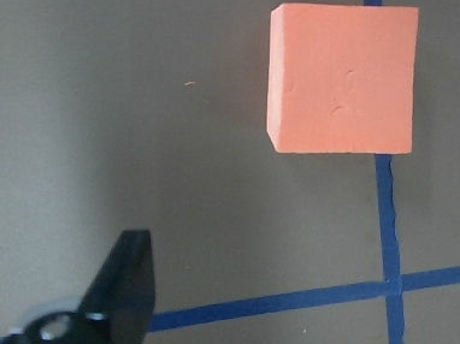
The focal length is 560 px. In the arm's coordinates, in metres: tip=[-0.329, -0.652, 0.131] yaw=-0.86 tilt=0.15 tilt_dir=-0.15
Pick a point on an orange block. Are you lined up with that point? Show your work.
Orange block: pixel (340, 59)
Spot straight below the gripper: (277, 153)
Error right in the picture ~ 0.022 m
Error up in the picture ~ 0.051 m
Picture right, in the arm's axes = (cos(yaw), sin(yaw)) = (cos(-0.86), sin(-0.86)) = (0.652, -0.758)
Picture up, in the arm's axes = (-sin(yaw), cos(yaw)) = (0.758, 0.652)
Move = error right * picture right + error up * picture up = 0.022 * (0.652, -0.758) + 0.051 * (0.758, 0.652) = (0.053, 0.017) m
New position = tip + move = (-0.329, -0.652) + (0.053, 0.017) = (-0.276, -0.635) m
Distance to move = sqrt(0.053**2 + 0.017**2) = 0.056 m
Lined up (within 0.02 m)? 0.056 >= 0.02, so no
